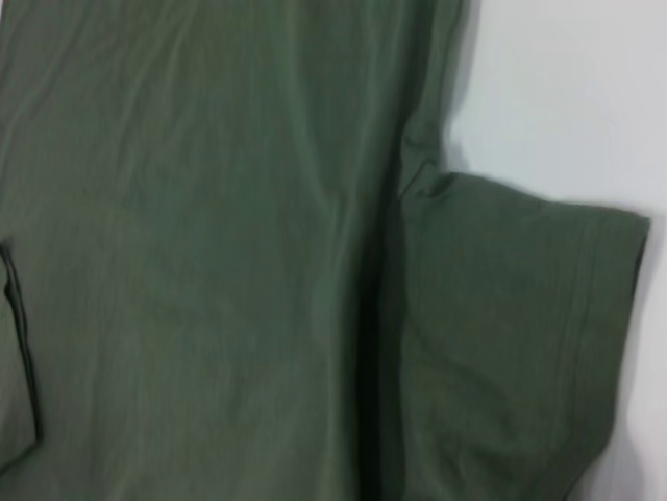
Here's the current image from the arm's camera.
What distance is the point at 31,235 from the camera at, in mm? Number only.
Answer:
479
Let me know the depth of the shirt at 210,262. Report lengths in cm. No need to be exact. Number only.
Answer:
34
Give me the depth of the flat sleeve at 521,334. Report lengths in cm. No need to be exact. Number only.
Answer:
22
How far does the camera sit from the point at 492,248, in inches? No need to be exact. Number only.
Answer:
9
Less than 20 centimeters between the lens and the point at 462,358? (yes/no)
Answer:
no
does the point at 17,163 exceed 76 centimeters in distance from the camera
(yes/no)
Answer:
no
